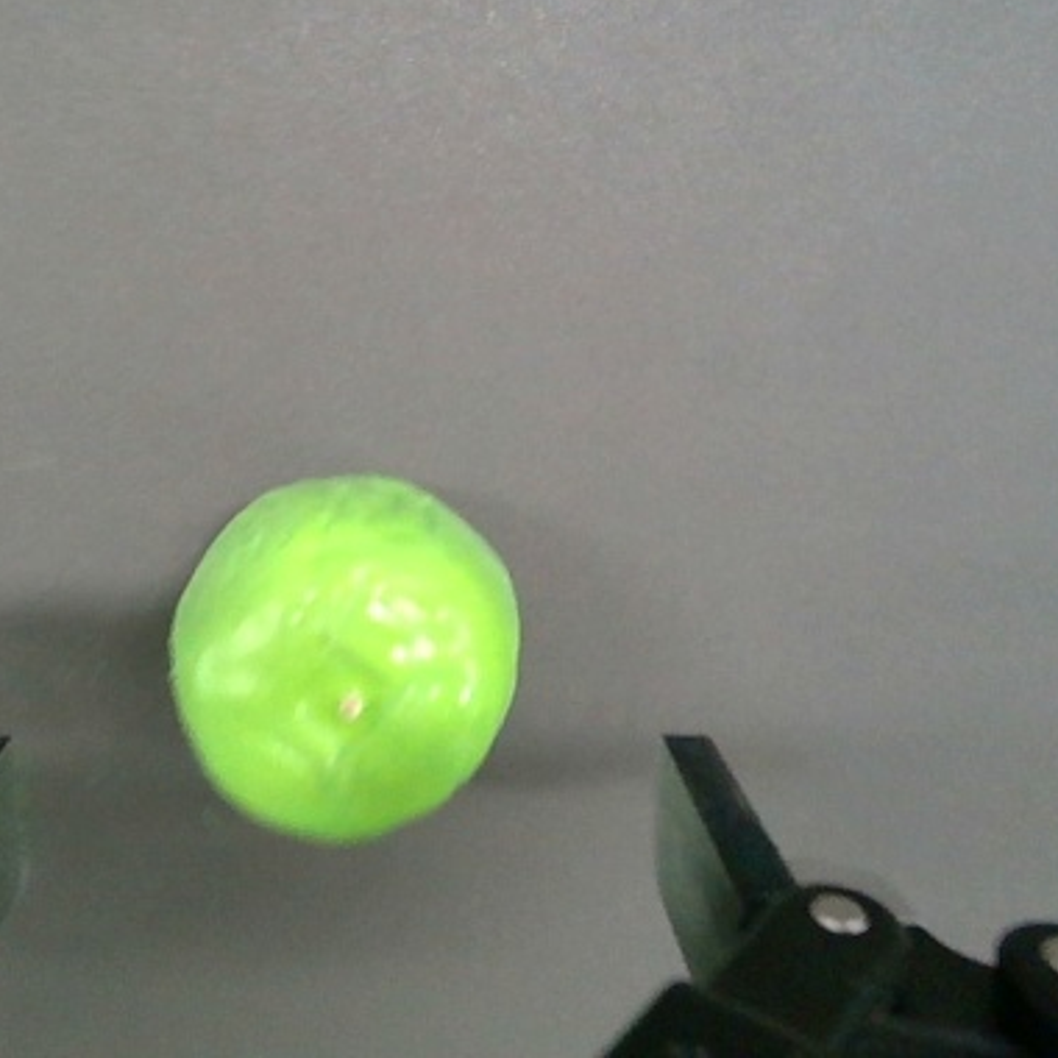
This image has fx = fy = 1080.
<question>Could a parallel gripper set to 4.4 centimetres close around the apple? True or false?</question>
<answer>False.</answer>
<question>What's the distance to the apple from the camera position?</question>
<answer>I'd say 20.0 centimetres.</answer>
